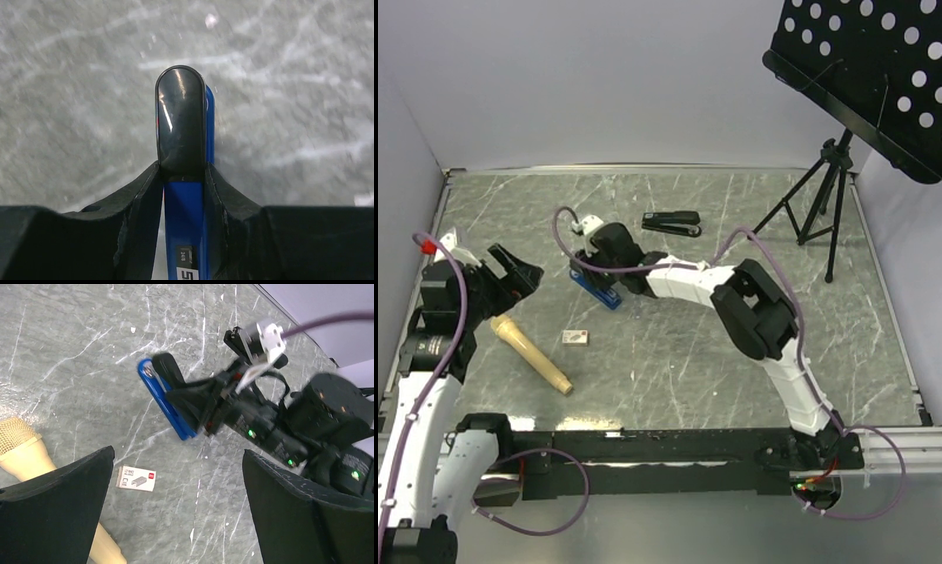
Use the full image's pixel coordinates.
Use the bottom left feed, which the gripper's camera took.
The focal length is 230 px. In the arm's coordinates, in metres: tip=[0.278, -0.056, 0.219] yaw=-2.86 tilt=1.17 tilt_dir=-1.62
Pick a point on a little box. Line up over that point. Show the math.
Little box: at (136, 478)
Going straight down, the gripper lands at: (91, 458)
Offset right in the picture ≈ 0.061 m
Offset up in the picture ≈ -0.029 m
Picture right, in the arm's axes = (cos(yaw), sin(yaw)) = (cos(-2.86), sin(-2.86)) = (-0.961, -0.278)
Picture up, in the arm's axes = (-sin(yaw), cos(yaw)) = (0.278, -0.961)
Move = offset right × picture right + offset up × picture up = 0.061 × (-0.961, -0.278) + (-0.029) × (0.278, -0.961) = (-0.067, 0.011) m
Goal = tip + move = (0.278, -0.056) + (-0.067, 0.011) = (0.211, -0.045) m
Length of the move = √((-0.067)² + 0.011²) = 0.068 m
Already lined up (within 0.02 m)? 0.068 ≥ 0.02, so no
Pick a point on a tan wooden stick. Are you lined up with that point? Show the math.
Tan wooden stick: at (18, 450)
Going straight down, the gripper lands at: (91, 458)
Offset right in the picture ≈ -0.084 m
Offset up in the picture ≈ 0.005 m
Picture right, in the arm's axes = (cos(yaw), sin(yaw)) = (cos(-2.86), sin(-2.86)) = (-0.961, -0.278)
Picture up, in the arm's axes = (-sin(yaw), cos(yaw)) = (0.278, -0.961)
Move = offset right × picture right + offset up × picture up = -0.084 × (-0.961, -0.278) + 0.005 × (0.278, -0.961) = (0.082, 0.019) m
Goal = tip + move = (0.278, -0.056) + (0.082, 0.019) = (0.360, -0.037) m
Length of the move = √(0.082² + 0.019²) = 0.084 m
Lined up (within 0.02 m)? 0.084 ≥ 0.02, so no
